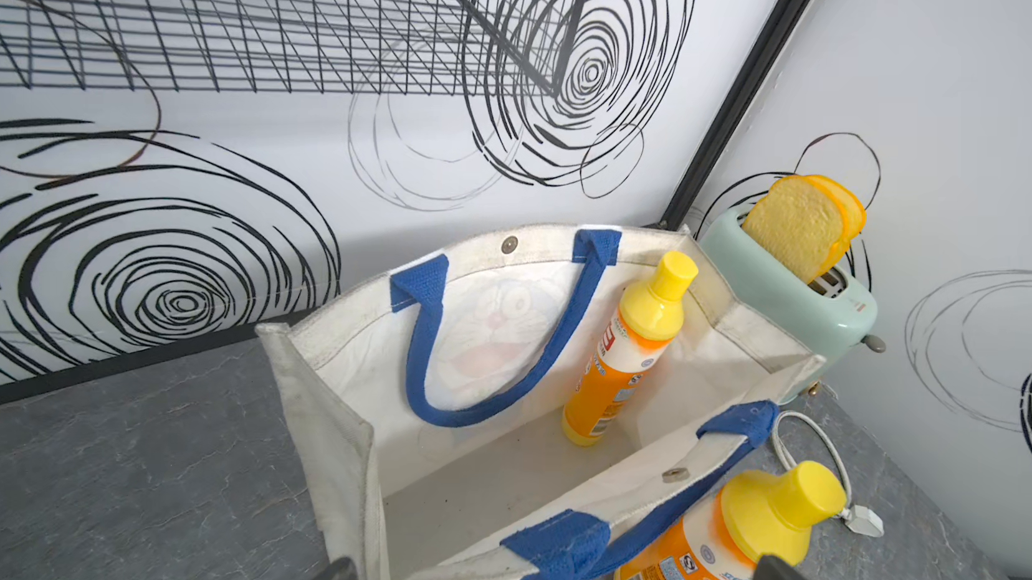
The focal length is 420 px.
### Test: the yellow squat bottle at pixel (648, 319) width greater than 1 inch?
Yes.

